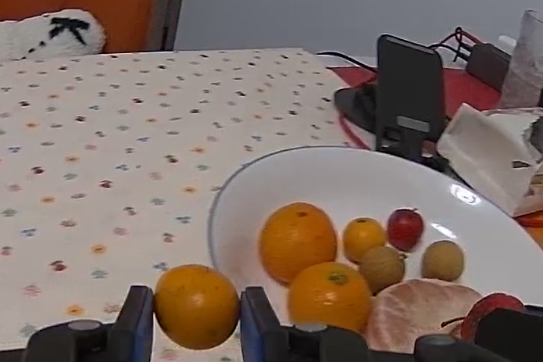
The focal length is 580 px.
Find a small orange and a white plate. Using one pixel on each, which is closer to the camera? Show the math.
Small orange: at (194, 302), depth ~ 14.9 cm
White plate: at (346, 181), depth ~ 34.9 cm
Compare the depths: 14.9 < 34.9
Answer: small orange
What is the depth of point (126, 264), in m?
0.296
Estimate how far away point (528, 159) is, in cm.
36.5
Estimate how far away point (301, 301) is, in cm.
25.3
